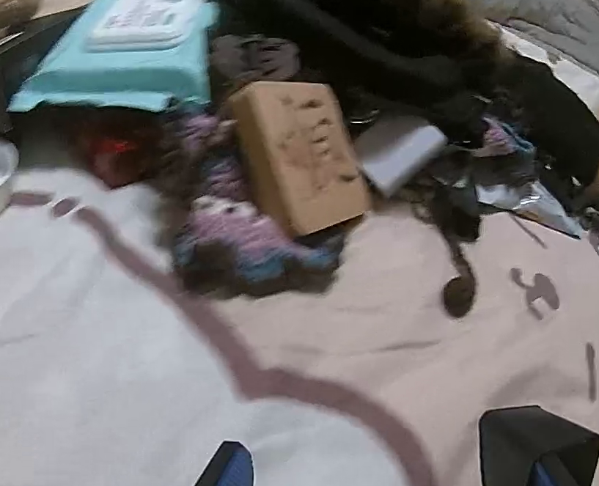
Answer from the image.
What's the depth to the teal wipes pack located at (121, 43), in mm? 217 mm.
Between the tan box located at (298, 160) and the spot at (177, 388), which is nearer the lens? The spot at (177, 388).
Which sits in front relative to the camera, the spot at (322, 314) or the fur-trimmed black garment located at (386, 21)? The spot at (322, 314).
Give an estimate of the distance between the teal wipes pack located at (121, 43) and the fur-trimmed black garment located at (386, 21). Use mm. 153 mm.
